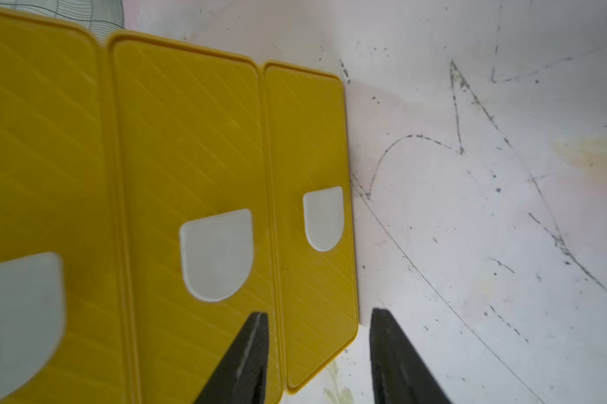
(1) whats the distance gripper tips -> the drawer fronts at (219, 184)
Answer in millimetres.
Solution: 79
